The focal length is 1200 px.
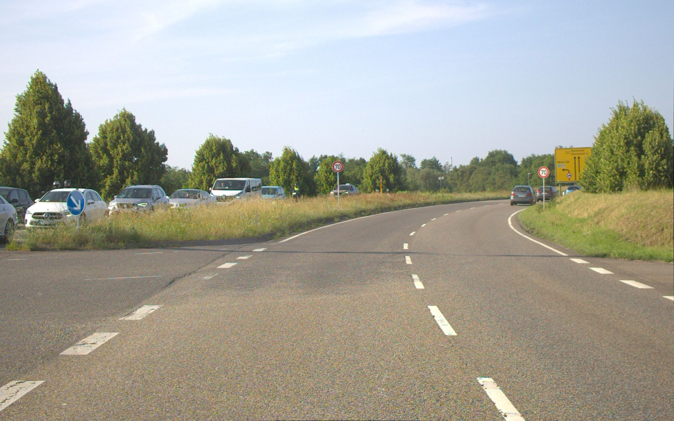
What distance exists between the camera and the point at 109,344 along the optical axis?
1154 cm

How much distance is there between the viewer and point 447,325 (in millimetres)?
13488

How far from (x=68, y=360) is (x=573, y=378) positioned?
4.31 m

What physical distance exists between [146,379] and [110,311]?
514 cm

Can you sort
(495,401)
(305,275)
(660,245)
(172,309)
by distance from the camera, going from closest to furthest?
1. (495,401)
2. (172,309)
3. (305,275)
4. (660,245)

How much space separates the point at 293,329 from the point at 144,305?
301 centimetres

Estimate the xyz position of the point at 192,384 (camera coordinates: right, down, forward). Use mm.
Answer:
(-1100, 1372, 9302)

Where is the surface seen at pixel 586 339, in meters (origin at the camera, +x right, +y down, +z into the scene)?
(2.61, 1.37, 12.48)

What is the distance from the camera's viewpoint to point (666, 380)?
32.1ft

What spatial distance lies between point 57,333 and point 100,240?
15.9m

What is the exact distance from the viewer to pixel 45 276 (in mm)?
20057

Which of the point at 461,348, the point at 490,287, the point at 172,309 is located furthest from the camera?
the point at 490,287

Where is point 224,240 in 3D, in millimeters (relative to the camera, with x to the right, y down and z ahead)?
(-2835, 863, 30916)

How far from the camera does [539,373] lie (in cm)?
1004

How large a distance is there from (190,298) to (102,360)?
563 centimetres

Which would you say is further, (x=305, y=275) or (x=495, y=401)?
(x=305, y=275)

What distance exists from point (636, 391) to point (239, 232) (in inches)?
931

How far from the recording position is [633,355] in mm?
11289

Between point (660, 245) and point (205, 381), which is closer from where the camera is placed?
point (205, 381)

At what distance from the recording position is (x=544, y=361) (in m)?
10.8

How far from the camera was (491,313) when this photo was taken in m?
14.9

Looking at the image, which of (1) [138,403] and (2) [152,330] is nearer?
(1) [138,403]

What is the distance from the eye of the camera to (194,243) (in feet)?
97.4
